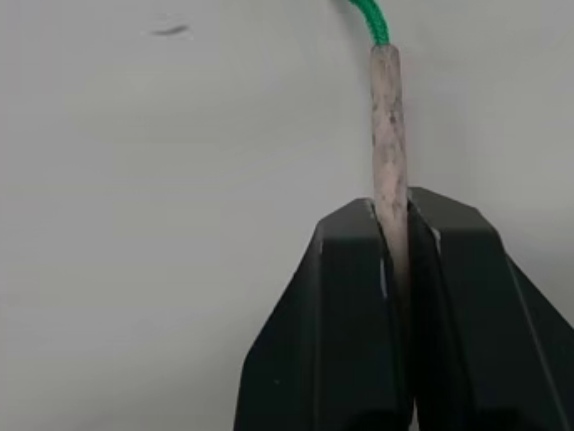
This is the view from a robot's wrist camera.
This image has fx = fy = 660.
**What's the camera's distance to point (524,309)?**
6.7 cm

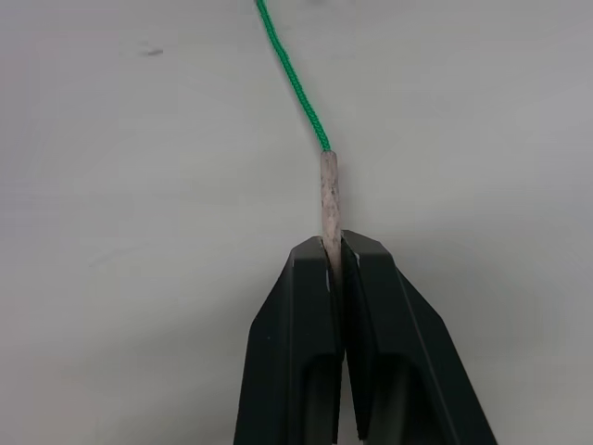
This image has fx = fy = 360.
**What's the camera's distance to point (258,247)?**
10.2 cm

